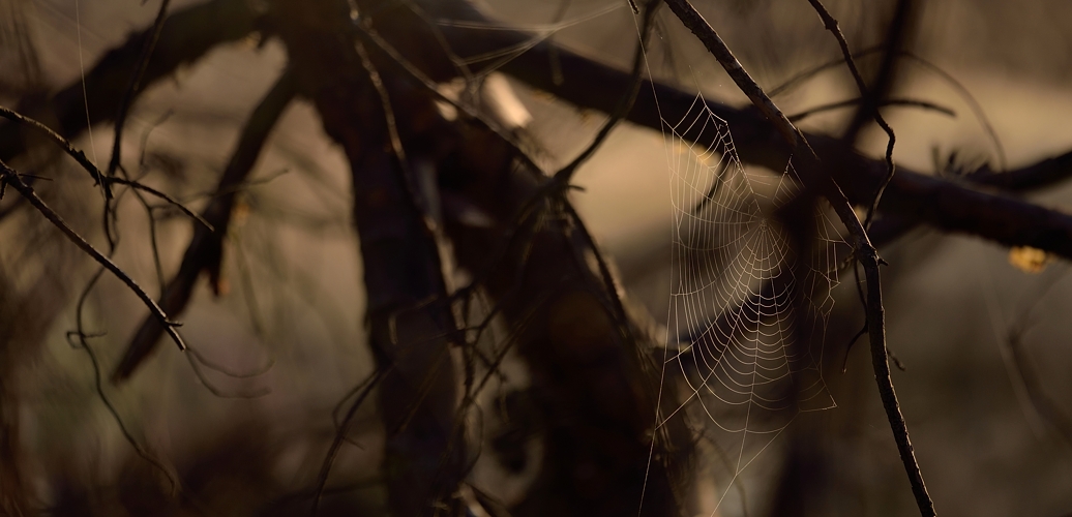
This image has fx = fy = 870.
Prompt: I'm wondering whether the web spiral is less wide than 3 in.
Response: no

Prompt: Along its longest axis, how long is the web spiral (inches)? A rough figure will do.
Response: 11 in

